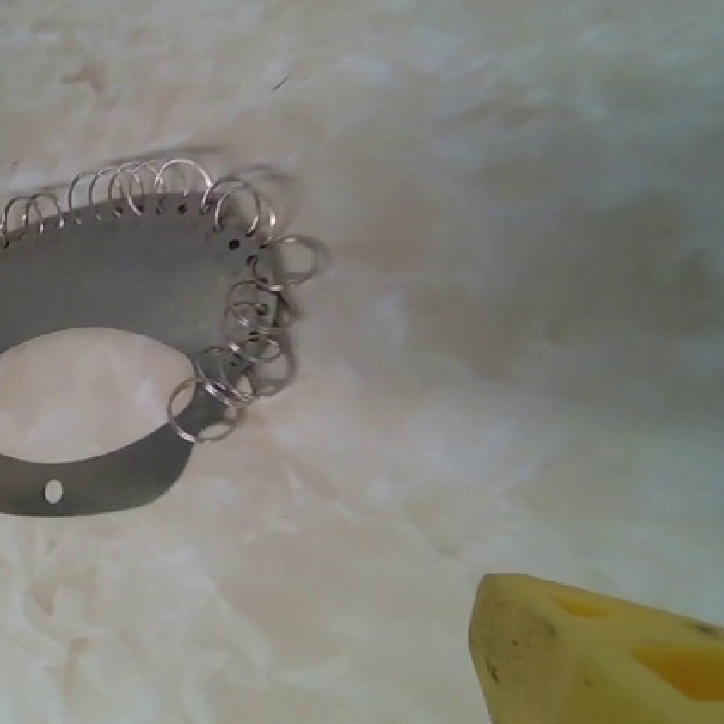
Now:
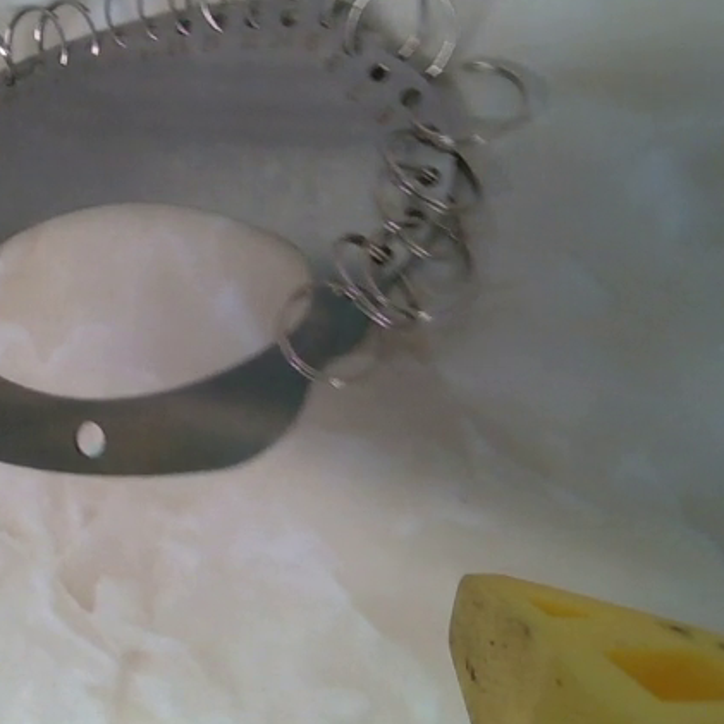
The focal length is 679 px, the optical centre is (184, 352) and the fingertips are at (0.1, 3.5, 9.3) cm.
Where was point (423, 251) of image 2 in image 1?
[258, 357]
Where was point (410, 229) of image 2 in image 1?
[251, 342]
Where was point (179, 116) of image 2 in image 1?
[114, 270]
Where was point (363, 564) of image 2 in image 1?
[224, 563]
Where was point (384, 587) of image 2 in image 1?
[237, 577]
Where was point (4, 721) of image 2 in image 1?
out of view
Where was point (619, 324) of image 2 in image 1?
[369, 399]
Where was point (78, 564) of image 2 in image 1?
[42, 581]
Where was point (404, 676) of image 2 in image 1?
[249, 636]
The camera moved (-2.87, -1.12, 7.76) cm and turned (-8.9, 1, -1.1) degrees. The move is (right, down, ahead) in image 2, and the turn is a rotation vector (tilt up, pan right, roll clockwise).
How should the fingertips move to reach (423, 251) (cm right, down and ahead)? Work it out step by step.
Match in image 1: (258, 357)
Lens distortion: small
Without the rotation = (258, 357) rotated by (8.9, -1, 1.1) degrees = (248, 252)
Parallax in x = 248 − 423 = -175 px
Pixels from centre = 248 − 184 = 64 px
Depth = (focal length × move right − pixels from centre × move ahead) ÷ parallax = (679 × (-2.87) − 64 × 7.76) ÷ (-175) = (-1948.73 − 496.64) ÷ (-175) = -2445.37 ÷ (-175) = 14.0 cm
Right of the camera = (x − centre x) × depth ÷ focal length = (423 − 184) × 14.0 ÷ 679 = 4.9 cm
Down from the camera = (y − centre y) × depth ÷ focal length = (251 − 352) × 14.0 ÷ 679 = -2.1 cm
Offset = (right, down, depth) − fingertips = (4.9, -2.1, 14.0) − (0.1, 3.5, 9.3) = (4.8, -5.6, 4.7) cm
Is that point where the fingertips would close? no
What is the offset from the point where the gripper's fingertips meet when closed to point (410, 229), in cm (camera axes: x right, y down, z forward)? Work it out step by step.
Match in image 1: (251, 342)
Lens distortion: small
Without the rotation = (251, 342) rotated by (8.9, -1, 1.1) degrees = (241, 237)
Parallax in x = 241 − 410 = -169 px
Pixels from centre = 241 − 184 = 57 px
Depth = (focal length × move right − pixels from centre × move ahead) ÷ parallax = (679 × (-2.87) − 57 × 7.76) ÷ (-169) = (-1948.73 − 442.32) ÷ (-169) = -2391.05 ÷ (-169) = 14.1 cm
Right of the camera = (x − centre x) × depth ÷ focal length = (410 − 184) × 14.1 ÷ 679 = 4.7 cm
Down from the camera = (y − centre y) × depth ÷ focal length = (229 − 352) × 14.1 ÷ 679 = -2.6 cm
Offset = (right, down, depth) − fingertips = (4.7, -2.6, 14.1) − (0.1, 3.5, 9.3) = (4.6, -6.1, 4.8) cm
Is that point where the fingertips would close? no
